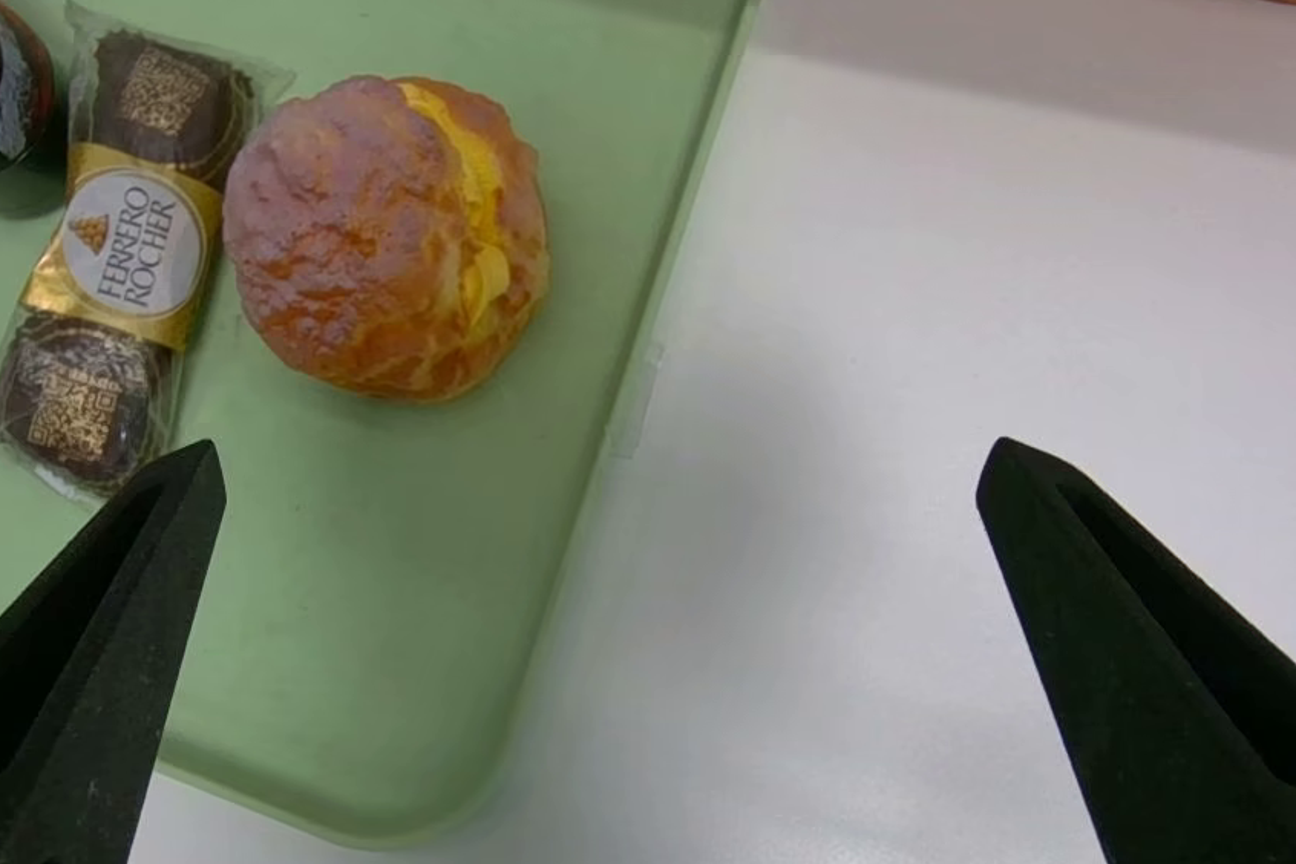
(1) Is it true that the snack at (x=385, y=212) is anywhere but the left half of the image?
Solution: No
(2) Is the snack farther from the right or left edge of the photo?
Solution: Right
